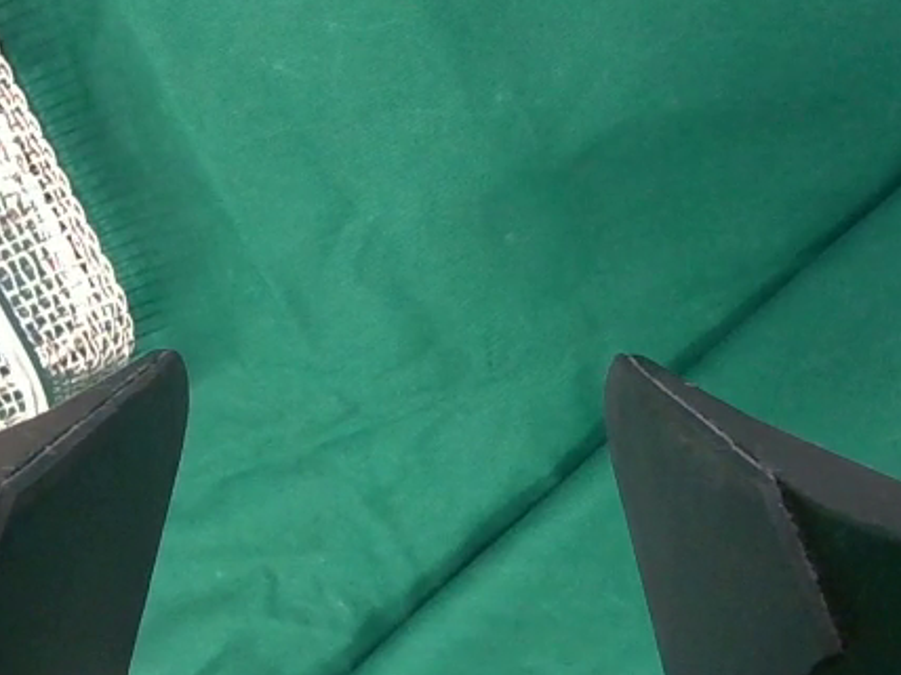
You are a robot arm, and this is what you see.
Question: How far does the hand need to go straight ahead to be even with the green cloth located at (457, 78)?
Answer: 4.2 in

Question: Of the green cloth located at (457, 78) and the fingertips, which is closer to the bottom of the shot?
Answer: The fingertips

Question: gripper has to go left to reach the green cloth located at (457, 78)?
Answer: No

